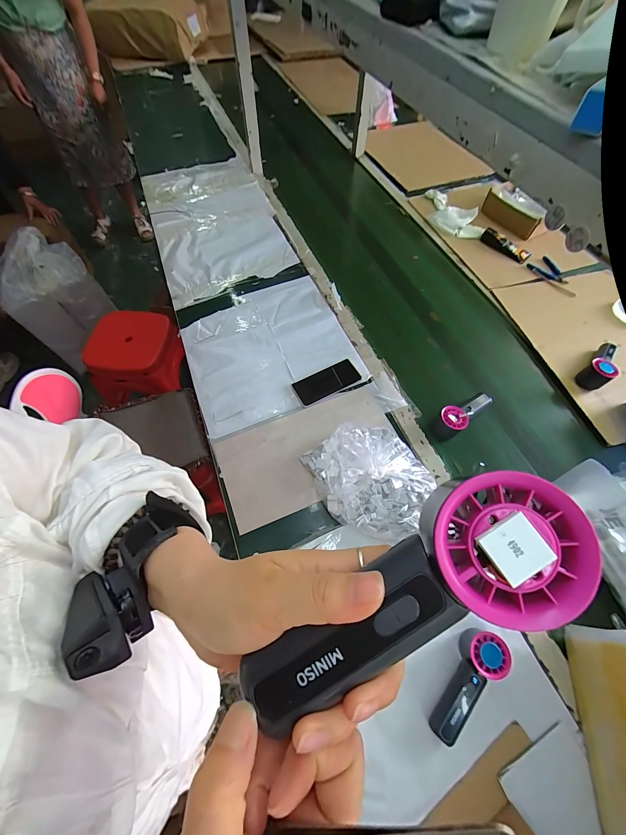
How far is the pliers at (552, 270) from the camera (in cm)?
95.1
